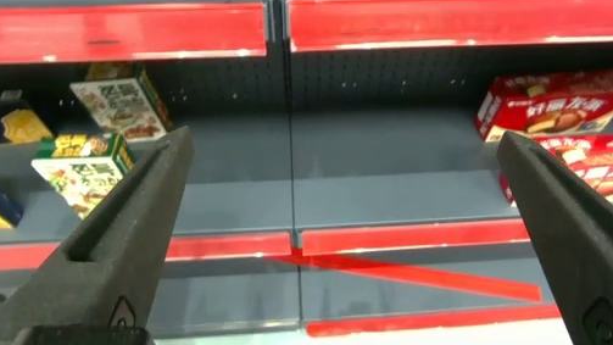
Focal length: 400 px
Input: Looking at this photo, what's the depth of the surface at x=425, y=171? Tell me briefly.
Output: It's about 73.1 cm away.
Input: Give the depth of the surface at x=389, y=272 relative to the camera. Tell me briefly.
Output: 100.7 cm from the camera.
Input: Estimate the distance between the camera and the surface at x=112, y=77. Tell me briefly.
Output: Depth: 63.1 cm.
